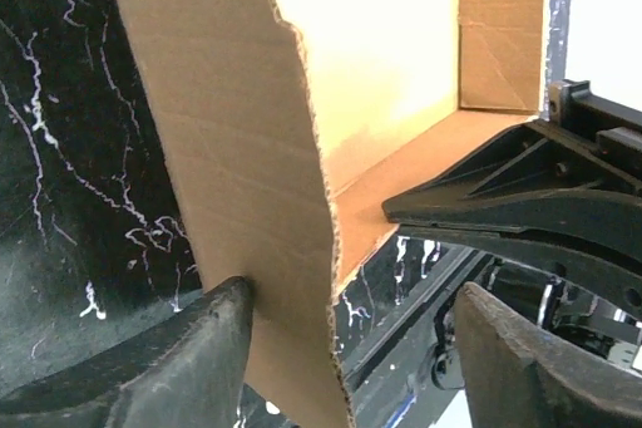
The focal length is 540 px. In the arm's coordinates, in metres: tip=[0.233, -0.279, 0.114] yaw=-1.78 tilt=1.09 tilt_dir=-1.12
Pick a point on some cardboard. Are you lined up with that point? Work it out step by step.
Cardboard: at (320, 28)
Spot straight below the gripper: (132, 227)
Offset right in the picture ≈ 0.108 m
Offset up in the picture ≈ 0.074 m
Picture right, in the arm's axes = (cos(yaw), sin(yaw)) = (cos(-1.78), sin(-1.78)) = (-0.208, -0.978)
Picture up, in the arm's axes = (-sin(yaw), cos(yaw)) = (0.978, -0.208)
Move = offset right · picture right + offset up · picture up = 0.108 · (-0.208, -0.978) + 0.074 · (0.978, -0.208) = (0.050, -0.121) m
Goal = tip + move = (0.233, -0.279) + (0.050, -0.121) = (0.283, -0.400) m
Length of the move = √(0.050² + (-0.121)²) = 0.131 m
Lined up (within 0.02 m)? 0.131 ≥ 0.02, so no
